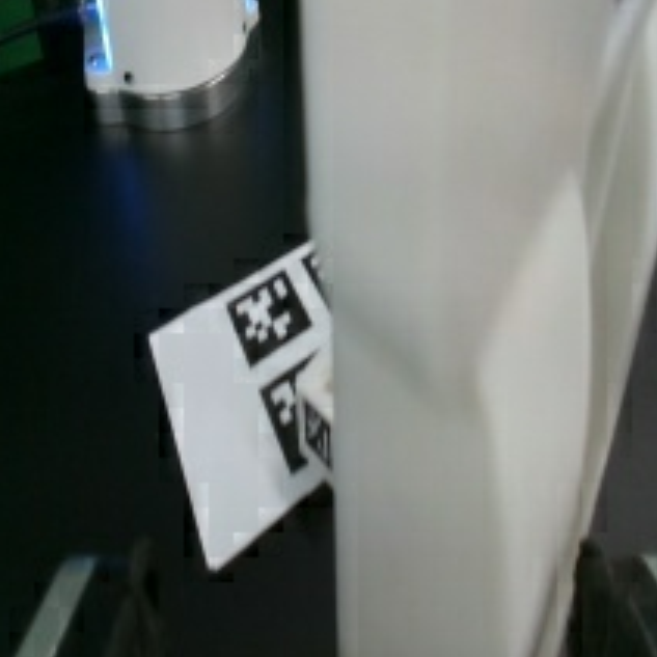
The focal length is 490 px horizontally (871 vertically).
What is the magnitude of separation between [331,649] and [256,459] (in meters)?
0.08

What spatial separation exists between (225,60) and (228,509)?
0.32 m

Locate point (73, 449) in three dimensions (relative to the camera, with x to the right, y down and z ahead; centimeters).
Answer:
(-15.2, 4.1, 29.7)

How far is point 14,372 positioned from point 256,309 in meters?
0.16

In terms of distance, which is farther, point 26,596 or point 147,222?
point 147,222

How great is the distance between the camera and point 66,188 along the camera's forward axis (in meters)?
0.45

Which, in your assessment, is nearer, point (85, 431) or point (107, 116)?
point (85, 431)

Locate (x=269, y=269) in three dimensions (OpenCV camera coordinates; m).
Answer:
(-0.045, -0.025, 0.375)

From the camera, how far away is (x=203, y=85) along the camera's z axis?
0.49 metres

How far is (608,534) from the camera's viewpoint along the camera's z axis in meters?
0.25

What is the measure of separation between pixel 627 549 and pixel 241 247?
0.28 metres

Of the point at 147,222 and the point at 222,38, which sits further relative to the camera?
the point at 222,38

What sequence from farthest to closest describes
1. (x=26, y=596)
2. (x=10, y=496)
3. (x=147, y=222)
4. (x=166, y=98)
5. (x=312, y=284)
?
1. (x=166, y=98)
2. (x=147, y=222)
3. (x=312, y=284)
4. (x=10, y=496)
5. (x=26, y=596)

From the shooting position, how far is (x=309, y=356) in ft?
1.07

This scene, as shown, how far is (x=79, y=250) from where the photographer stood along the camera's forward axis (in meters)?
0.40

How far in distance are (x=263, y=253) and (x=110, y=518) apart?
0.16 m

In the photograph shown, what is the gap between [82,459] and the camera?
0.29 meters

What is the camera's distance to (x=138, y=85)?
0.48 m

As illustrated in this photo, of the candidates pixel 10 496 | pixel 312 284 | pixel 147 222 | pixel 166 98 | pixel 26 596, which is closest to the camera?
pixel 26 596

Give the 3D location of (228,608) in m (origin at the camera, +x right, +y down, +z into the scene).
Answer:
(-0.049, 0.077, 0.242)

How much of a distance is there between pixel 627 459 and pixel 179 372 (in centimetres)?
27.2

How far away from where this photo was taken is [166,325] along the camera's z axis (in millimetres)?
349

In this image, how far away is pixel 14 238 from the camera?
412 millimetres
